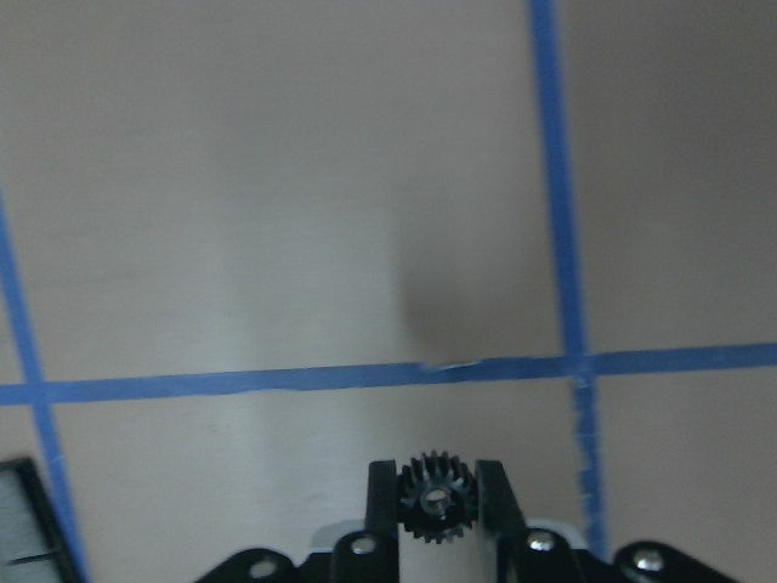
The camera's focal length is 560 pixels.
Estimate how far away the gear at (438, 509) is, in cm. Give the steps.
Actual span ≈ 2.4 cm
Edge pixels: (435, 451), (440, 542)
Span in the image = √((440 − 435)² + (542 − 451)²) = 91 px
Depth = focal length × actual span ÷ span in the image = 560 × 2.4 ÷ 91 = 14.8 cm
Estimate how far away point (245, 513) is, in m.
0.257
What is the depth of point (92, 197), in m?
0.238
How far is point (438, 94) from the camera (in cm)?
21.9
